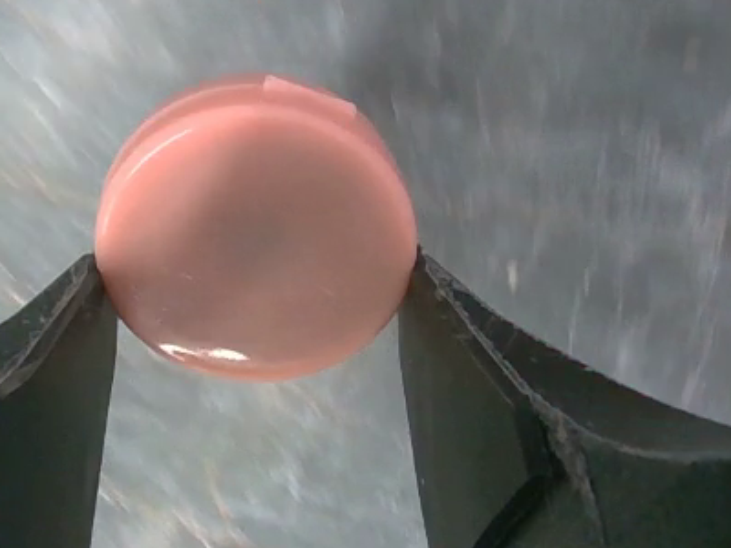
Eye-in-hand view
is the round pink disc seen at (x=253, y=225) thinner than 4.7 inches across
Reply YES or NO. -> YES
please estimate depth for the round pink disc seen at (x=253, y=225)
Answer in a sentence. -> The round pink disc seen at (x=253, y=225) is at a depth of 13.2 centimeters.
